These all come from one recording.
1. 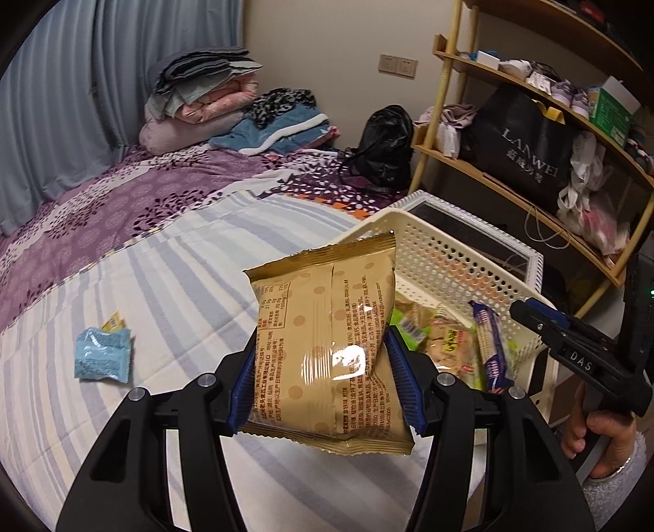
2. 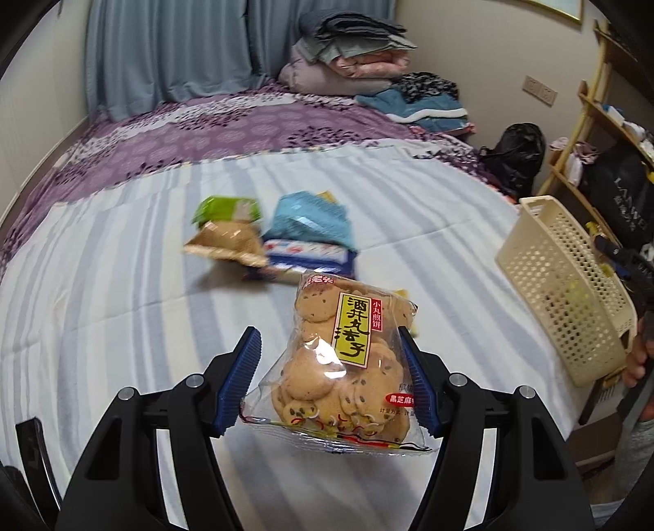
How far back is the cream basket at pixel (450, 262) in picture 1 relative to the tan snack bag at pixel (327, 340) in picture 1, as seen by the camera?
22cm
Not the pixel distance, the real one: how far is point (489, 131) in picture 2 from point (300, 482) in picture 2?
146cm
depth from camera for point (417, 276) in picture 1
36cm
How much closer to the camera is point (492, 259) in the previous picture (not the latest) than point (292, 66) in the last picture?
59cm
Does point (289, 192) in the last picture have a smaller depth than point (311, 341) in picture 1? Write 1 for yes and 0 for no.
0
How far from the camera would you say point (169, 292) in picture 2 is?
23cm
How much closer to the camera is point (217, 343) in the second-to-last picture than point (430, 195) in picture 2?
13cm
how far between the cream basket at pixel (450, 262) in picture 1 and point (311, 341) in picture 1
28cm
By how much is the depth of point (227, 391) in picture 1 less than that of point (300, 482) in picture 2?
6cm
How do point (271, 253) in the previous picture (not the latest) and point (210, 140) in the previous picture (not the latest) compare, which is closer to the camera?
point (271, 253) in the previous picture (not the latest)
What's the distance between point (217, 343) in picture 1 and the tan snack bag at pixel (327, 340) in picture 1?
24cm
